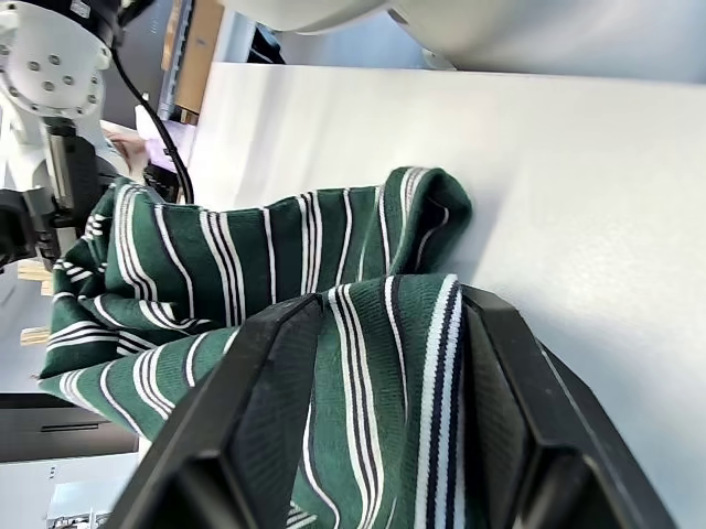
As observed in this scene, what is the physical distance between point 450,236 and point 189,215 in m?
0.129

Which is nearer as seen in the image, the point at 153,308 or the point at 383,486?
the point at 383,486

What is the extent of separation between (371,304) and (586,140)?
0.244ft

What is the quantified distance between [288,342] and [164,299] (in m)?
0.128

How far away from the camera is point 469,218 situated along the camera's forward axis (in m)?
0.110

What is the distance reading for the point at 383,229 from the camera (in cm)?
12.9

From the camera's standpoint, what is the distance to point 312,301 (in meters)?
0.101

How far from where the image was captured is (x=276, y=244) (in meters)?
0.168

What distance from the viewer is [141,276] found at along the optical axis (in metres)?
0.170

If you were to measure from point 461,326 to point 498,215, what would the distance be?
0.047 m

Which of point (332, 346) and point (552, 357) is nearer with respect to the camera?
point (552, 357)

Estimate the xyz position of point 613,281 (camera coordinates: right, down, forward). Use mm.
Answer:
(61, 0, 81)

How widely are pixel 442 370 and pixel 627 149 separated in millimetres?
72

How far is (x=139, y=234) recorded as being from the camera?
16.6cm

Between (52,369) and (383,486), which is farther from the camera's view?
(52,369)

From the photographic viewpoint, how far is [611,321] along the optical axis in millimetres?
79

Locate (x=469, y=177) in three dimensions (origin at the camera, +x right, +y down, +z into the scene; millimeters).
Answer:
(38, -37, 119)

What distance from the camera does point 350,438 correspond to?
11.0cm

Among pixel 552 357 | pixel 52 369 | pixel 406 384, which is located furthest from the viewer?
pixel 52 369

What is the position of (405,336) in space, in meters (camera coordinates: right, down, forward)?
(0.012, 0.014, 0.088)

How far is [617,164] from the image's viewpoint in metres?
0.085

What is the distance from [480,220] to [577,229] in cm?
2.9

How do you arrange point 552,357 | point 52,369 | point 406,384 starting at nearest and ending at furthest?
point 552,357, point 406,384, point 52,369
